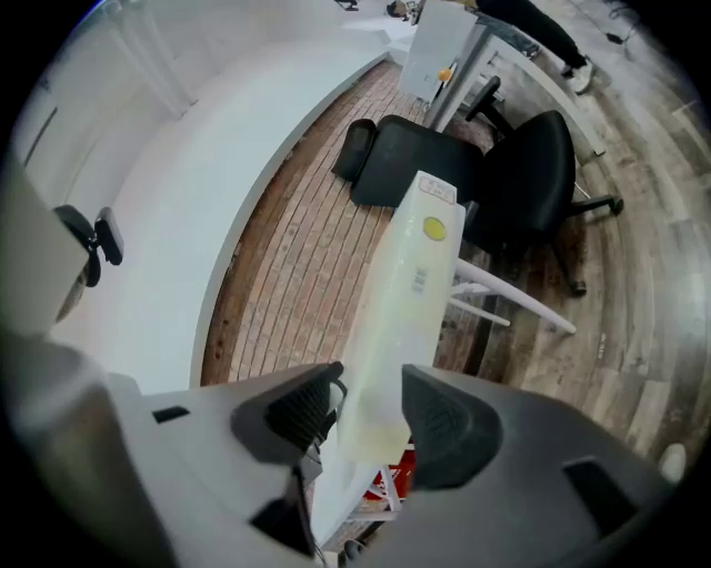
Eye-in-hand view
[request] From this vantage point, how far off is the black office chair located at (446, 166)?
[reply] 64 cm
[request] When you look at this photo, can you tell me which of the two, the point at (292, 156) or the point at (243, 173), is positioned farther away from the camera that took it?
[reply] the point at (292, 156)
